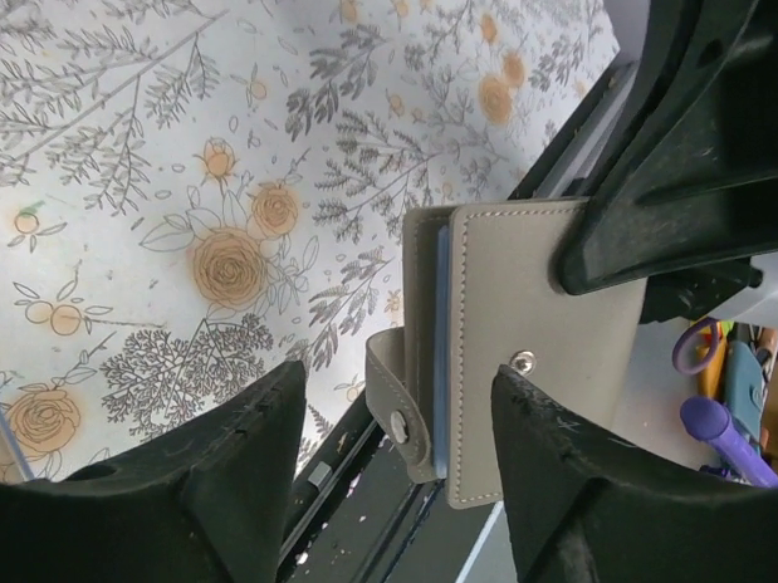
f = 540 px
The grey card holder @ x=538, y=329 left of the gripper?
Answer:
No
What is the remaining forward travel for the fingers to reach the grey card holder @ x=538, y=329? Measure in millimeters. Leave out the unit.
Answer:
27
